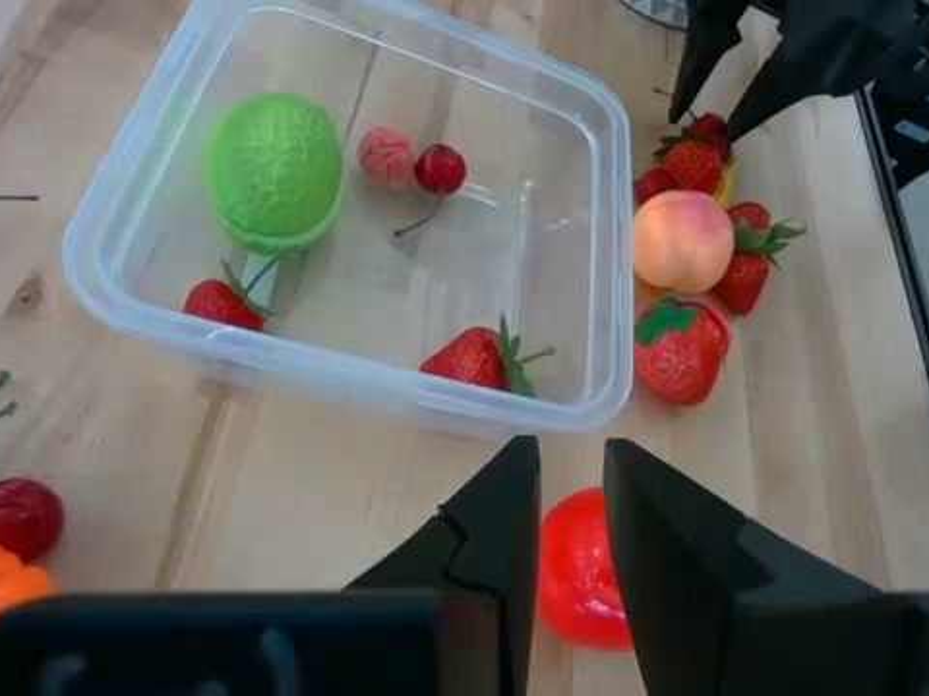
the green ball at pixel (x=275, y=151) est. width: 5 centimeters
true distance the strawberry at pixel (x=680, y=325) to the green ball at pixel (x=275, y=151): 18 centimeters
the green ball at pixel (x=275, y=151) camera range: 22 centimeters
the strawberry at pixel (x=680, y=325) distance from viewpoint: 27 centimeters
